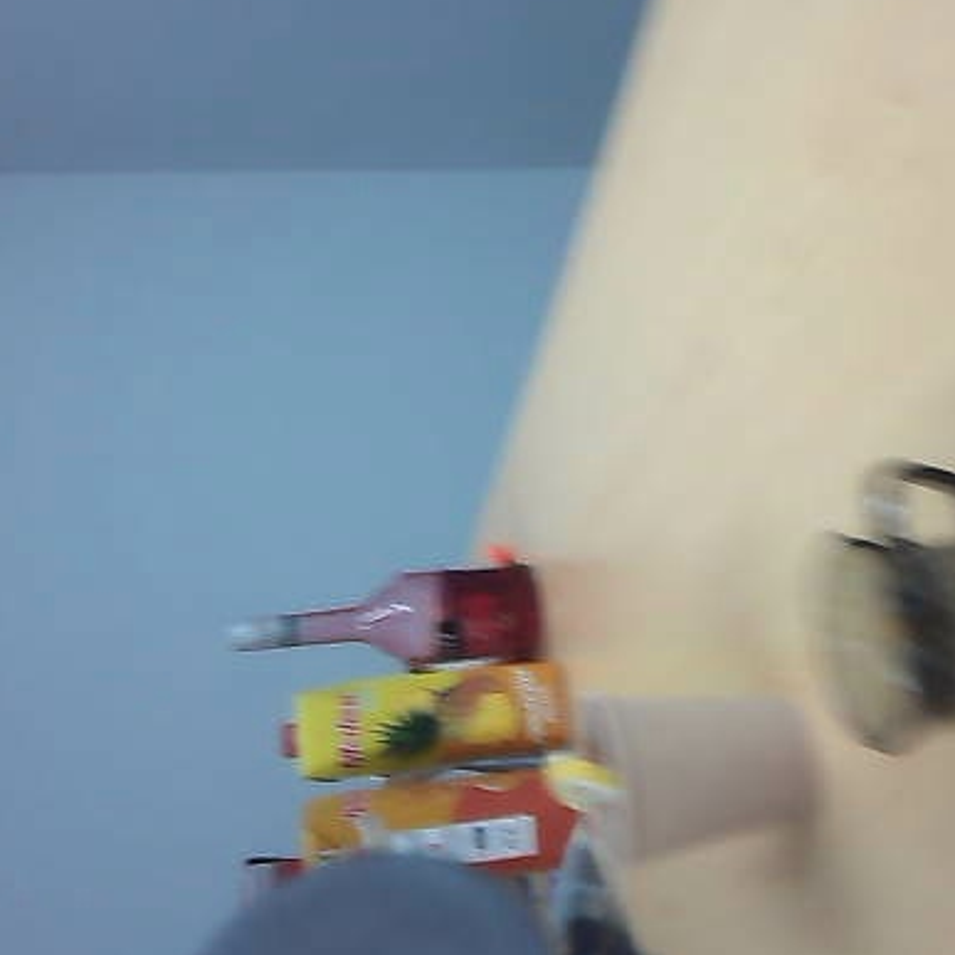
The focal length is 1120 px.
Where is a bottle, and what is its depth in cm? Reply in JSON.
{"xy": [433, 618], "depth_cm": 104.4}
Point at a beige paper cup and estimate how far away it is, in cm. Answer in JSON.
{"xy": [711, 768], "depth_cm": 47.7}
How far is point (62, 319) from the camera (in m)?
1.96
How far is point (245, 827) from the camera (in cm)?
170.3
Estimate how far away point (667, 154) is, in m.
0.61
